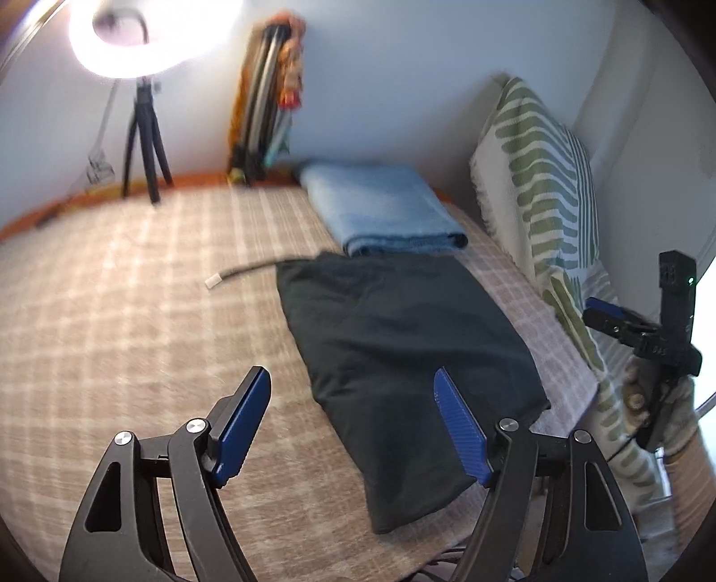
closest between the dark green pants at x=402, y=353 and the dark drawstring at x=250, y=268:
dark green pants
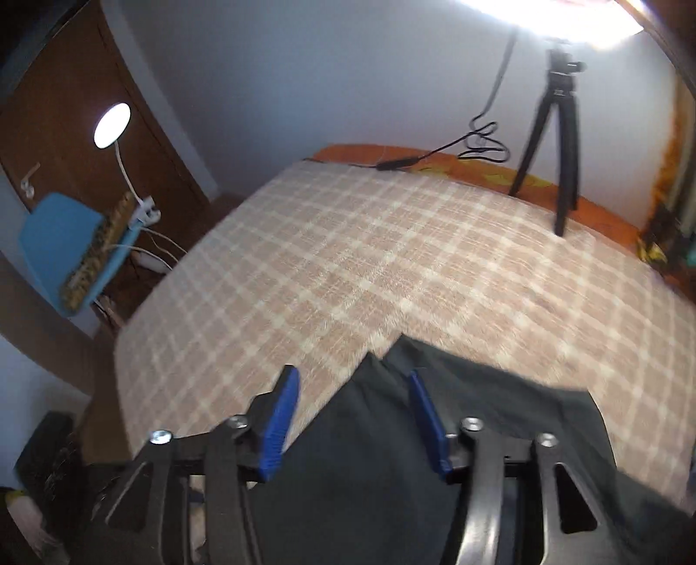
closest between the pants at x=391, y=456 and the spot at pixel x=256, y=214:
pants at x=391, y=456
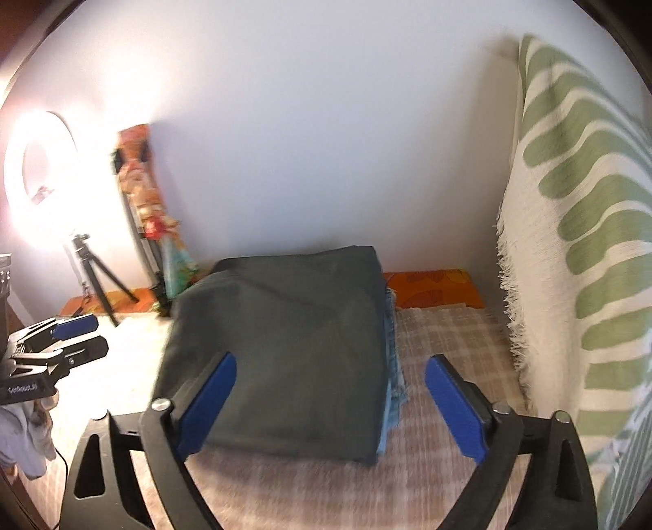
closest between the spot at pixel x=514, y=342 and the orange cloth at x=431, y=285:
spot at pixel x=514, y=342
